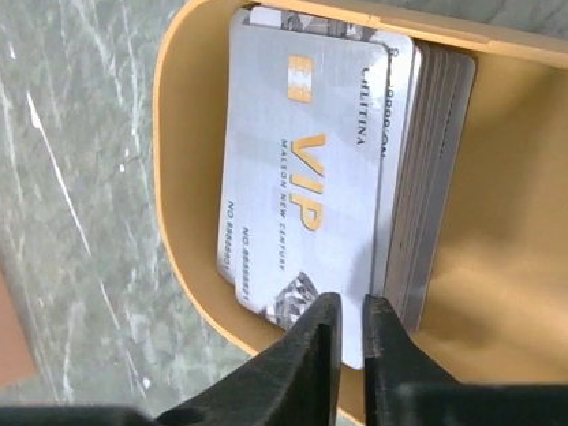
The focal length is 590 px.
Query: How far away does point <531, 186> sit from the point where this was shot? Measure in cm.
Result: 14.7cm.
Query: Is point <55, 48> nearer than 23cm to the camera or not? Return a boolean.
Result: False
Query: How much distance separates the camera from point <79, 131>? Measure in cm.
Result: 32.5cm.
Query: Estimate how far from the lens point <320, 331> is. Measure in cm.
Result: 12.3cm.
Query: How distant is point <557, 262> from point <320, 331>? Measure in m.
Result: 0.068m.
